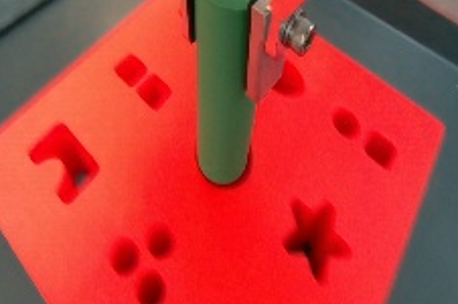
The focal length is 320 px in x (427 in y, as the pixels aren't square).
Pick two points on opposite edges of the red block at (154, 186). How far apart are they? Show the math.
Real size: about 24.8 cm
Opposite edges: (1, 129), (393, 276)
Size in the image = sqrt((393 - 1)^2 + (276 - 129)^2) = 419 px
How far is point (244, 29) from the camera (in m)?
0.121
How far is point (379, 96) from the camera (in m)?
0.229
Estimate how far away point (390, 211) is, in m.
0.188
